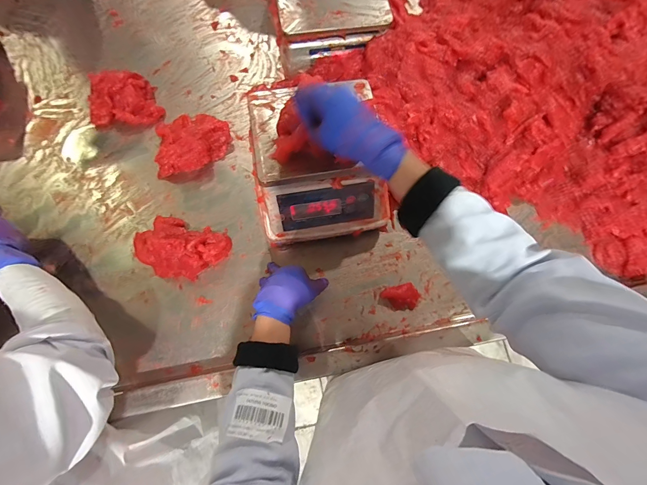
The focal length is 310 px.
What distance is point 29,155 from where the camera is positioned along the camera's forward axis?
649mm

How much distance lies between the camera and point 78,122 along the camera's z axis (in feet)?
2.209

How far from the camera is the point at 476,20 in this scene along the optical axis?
0.645m

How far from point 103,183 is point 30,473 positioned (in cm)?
51.8

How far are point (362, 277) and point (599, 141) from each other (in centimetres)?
54.4

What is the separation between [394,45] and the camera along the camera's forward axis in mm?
628

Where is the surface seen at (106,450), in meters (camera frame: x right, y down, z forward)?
(-0.305, 0.293, 0.437)

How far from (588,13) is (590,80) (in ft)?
0.462

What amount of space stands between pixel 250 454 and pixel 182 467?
0.339 meters

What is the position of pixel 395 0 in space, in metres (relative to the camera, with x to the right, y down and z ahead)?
(0.170, -0.567, 0.730)

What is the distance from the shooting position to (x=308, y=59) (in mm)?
655

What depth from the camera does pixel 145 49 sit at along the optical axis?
2.353 ft

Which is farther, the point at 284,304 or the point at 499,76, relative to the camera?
the point at 499,76

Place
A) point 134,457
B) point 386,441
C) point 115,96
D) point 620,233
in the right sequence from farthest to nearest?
point 115,96 → point 620,233 → point 134,457 → point 386,441

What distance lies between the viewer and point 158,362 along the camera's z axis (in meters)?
0.532

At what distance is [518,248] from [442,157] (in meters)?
0.366

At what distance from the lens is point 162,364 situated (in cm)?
53.1

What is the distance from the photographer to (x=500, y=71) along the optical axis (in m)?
0.595

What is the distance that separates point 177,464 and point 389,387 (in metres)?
0.485

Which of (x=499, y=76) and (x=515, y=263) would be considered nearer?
(x=515, y=263)

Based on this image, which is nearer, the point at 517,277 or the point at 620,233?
the point at 517,277

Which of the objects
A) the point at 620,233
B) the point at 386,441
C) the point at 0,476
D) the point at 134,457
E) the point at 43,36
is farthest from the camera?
the point at 43,36

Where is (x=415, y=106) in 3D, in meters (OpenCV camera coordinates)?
(0.180, -0.265, 0.610)
